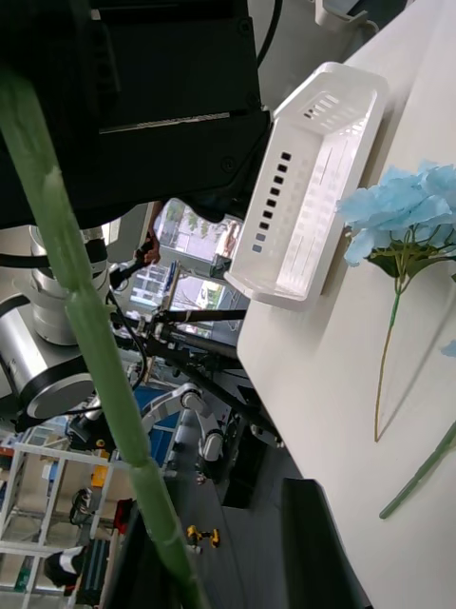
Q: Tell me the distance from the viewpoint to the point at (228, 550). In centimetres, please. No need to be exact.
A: Roughly 258 centimetres
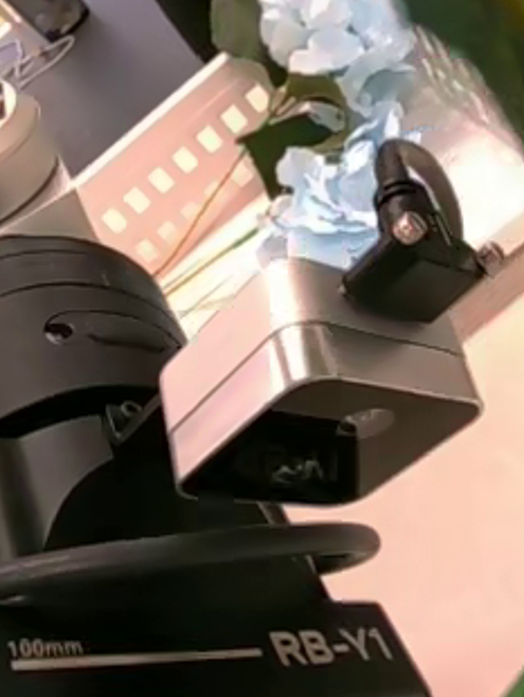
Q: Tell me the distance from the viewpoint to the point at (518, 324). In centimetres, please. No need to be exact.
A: Roughly 51 centimetres
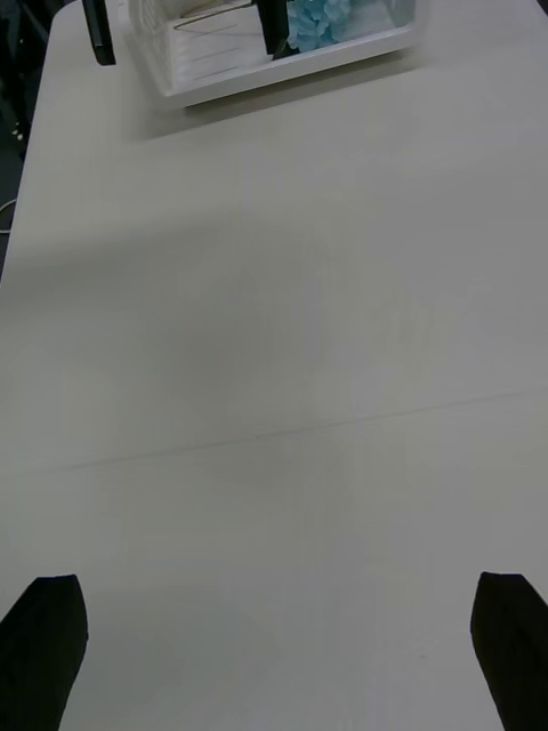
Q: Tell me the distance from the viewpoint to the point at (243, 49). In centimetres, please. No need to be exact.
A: Roughly 65 centimetres
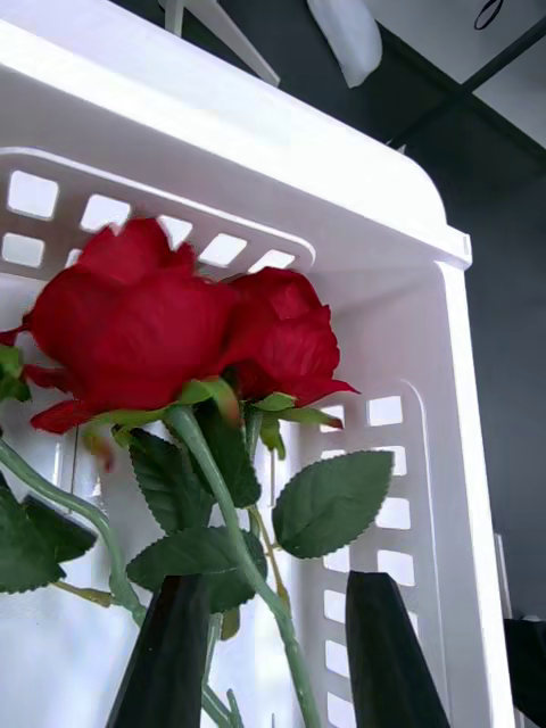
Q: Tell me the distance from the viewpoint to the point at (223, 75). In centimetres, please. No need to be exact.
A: Roughly 31 centimetres
